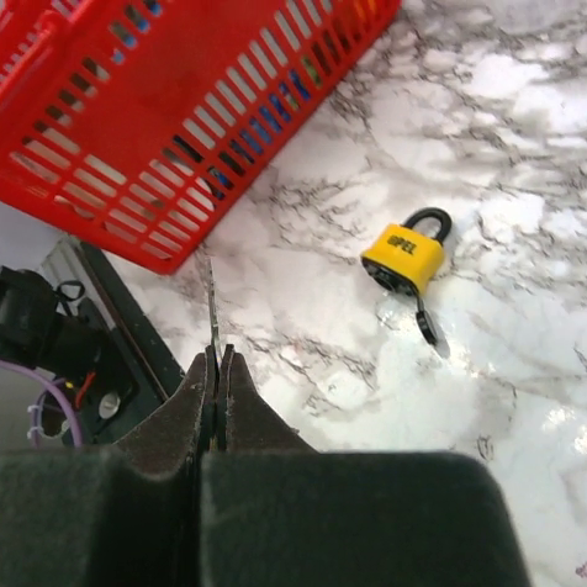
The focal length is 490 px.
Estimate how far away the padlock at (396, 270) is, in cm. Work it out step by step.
Actual size ≈ 4.7 cm
Endpoints: (364, 266), (432, 276)
Size in pixels = sqrt((432 - 364)^2 + (276 - 266)^2) = 69 px
Distance from the camera = focal length * actual size / size in pixels = 490 * 4.7 / 69 = 33.4 cm
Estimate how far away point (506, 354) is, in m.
0.287
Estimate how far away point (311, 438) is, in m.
0.343
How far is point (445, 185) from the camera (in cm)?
36.7
